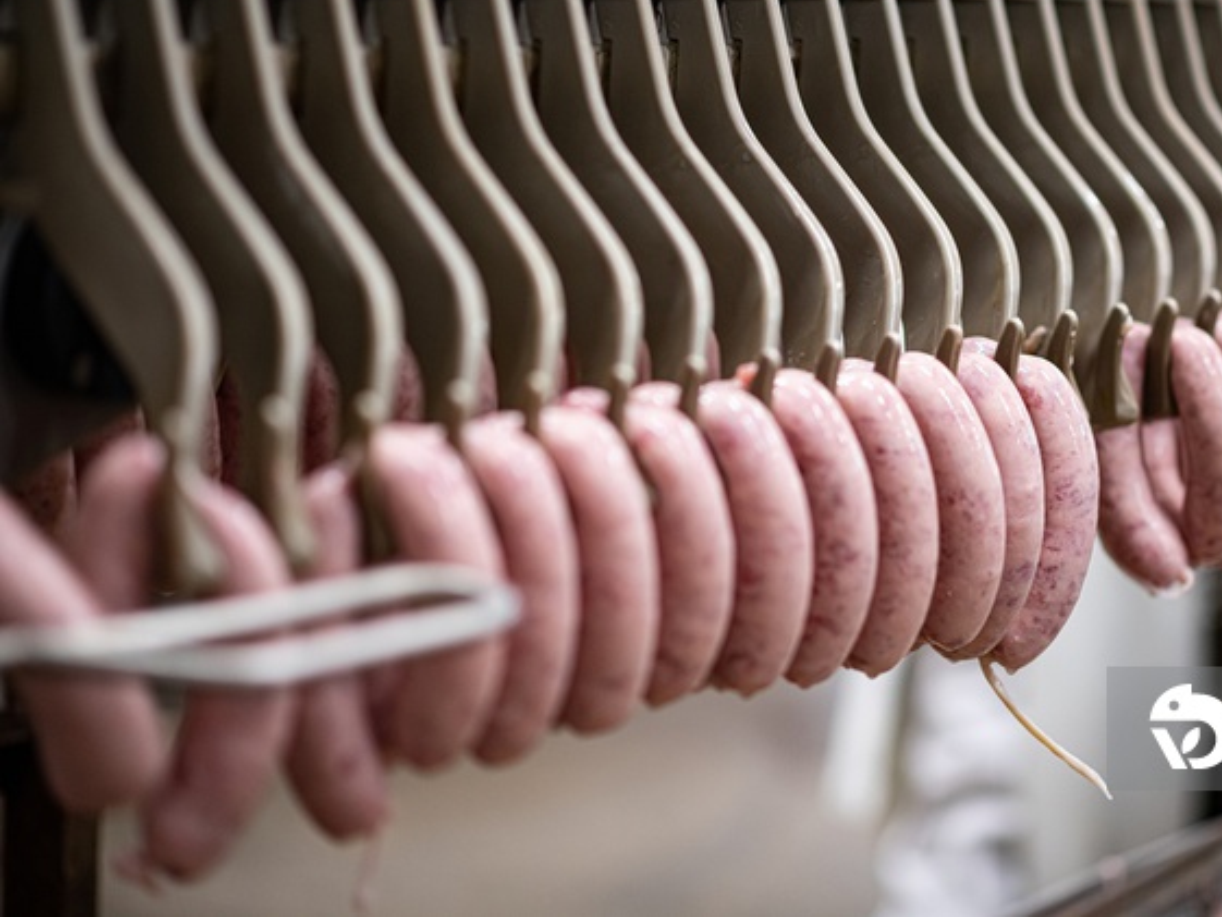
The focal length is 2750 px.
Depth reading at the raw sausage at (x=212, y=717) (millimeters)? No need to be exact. 774 mm
